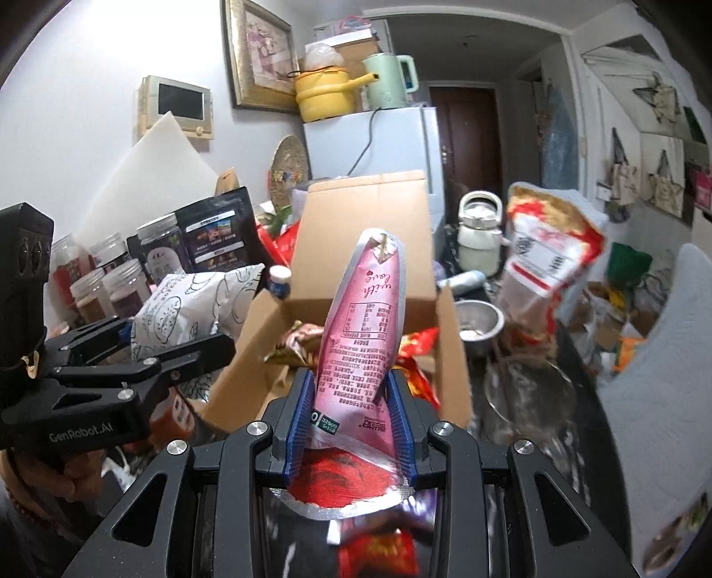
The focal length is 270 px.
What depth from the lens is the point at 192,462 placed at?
62 millimetres

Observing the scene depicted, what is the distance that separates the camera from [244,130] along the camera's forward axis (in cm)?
69.0

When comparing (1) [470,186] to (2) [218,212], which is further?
(1) [470,186]

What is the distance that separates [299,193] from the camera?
595 millimetres

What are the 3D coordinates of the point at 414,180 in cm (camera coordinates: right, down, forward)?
(11.4, -22.1, 44.6)

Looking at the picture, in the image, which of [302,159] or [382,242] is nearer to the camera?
[382,242]

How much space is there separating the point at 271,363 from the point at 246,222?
0.227 m

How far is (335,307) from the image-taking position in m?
0.139

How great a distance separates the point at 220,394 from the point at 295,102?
110.7 cm

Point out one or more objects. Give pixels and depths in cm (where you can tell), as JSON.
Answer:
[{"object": "big red-and-white snack bag", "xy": [547, 262], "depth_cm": 27.9}, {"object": "glass mug", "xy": [529, 395]}, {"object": "long pink cone-shaped snack packet", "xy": [360, 329], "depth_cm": 12.8}, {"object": "white packet", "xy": [186, 307], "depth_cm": 12.5}, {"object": "white kettle", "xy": [480, 235], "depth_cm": 52.2}, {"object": "metal bowl", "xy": [478, 320], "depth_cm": 40.8}]

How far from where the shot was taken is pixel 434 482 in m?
0.066

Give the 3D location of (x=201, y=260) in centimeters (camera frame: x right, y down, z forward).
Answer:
(-24.3, -7.0, 39.5)

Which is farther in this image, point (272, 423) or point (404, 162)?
point (404, 162)

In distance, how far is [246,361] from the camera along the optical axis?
0.324 metres

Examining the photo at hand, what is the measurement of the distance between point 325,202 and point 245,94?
0.524 metres

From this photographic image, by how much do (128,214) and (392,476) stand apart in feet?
1.788

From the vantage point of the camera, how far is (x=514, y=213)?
0.327m

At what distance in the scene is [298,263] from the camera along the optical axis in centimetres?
44.0
